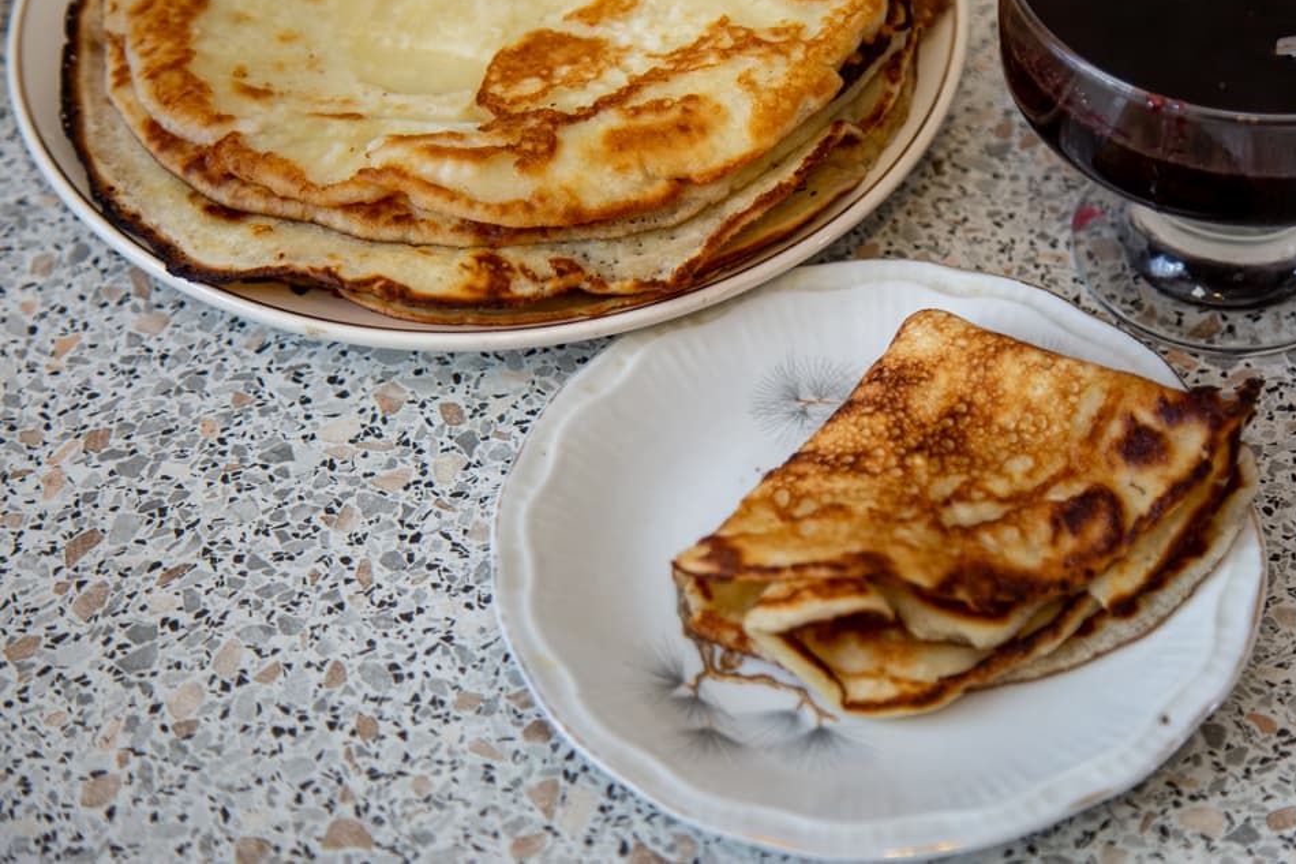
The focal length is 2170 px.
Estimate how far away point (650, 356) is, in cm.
50.3
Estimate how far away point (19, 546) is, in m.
0.499
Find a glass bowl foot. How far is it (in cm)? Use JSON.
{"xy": [1227, 277], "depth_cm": 53.9}
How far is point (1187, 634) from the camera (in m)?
0.447
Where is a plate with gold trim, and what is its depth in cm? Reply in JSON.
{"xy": [755, 733], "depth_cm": 44.5}
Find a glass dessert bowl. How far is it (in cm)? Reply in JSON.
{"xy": [1203, 27], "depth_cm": 49.4}
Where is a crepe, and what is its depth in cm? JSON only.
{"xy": [504, 40], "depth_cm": 55.9}
